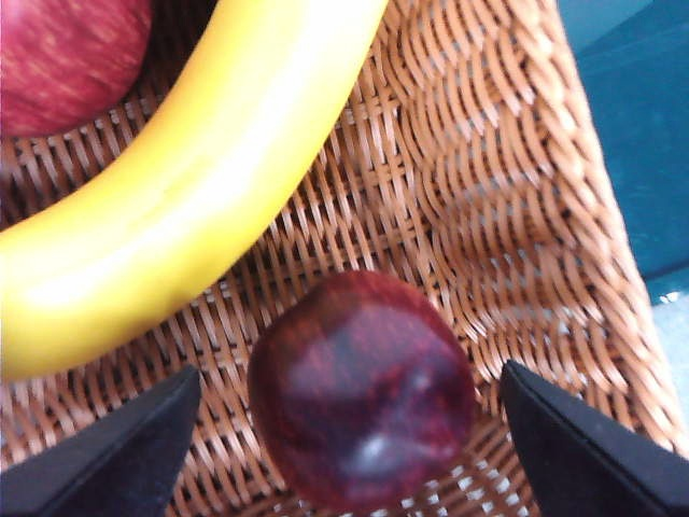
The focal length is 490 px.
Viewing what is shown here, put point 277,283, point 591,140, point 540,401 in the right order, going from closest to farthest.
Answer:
1. point 540,401
2. point 591,140
3. point 277,283

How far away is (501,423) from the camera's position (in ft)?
0.549

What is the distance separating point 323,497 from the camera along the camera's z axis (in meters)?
0.115

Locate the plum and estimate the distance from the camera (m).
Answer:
(360, 393), 0.111 m

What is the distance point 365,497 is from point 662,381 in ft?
0.269

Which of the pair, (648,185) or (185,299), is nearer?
(185,299)

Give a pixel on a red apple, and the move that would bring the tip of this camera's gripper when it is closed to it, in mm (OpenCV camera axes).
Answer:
[64,59], offset (-68, -76, -9)

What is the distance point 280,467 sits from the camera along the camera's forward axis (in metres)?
0.119

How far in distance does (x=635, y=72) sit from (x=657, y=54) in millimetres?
13

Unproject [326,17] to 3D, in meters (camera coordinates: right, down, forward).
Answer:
(-0.007, -0.061, 0.124)

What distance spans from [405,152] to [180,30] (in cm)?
8.5

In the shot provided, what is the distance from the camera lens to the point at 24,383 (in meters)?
0.167

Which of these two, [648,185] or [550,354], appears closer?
[550,354]

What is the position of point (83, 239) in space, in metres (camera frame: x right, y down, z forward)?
(-0.063, -0.005, 0.115)

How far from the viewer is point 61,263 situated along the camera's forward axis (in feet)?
0.369

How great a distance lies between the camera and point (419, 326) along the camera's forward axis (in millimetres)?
120

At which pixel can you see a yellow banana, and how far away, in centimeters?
(184, 204), 12.5 centimeters

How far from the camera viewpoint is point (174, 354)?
167 millimetres

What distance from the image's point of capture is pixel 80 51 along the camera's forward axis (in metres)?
0.116
